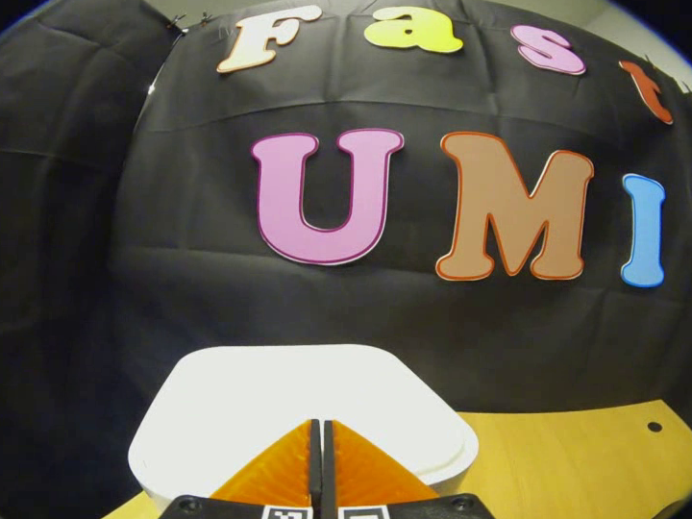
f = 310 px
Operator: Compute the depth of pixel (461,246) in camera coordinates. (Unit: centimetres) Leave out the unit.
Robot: 51.8
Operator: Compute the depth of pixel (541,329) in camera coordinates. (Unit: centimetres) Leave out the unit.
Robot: 50.2
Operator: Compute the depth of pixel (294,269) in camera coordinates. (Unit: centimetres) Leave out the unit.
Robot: 60.7
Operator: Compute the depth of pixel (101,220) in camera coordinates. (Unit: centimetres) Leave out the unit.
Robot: 60.7
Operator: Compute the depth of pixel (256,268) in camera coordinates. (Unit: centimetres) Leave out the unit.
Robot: 62.4
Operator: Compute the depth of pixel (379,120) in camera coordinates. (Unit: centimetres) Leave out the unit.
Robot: 53.6
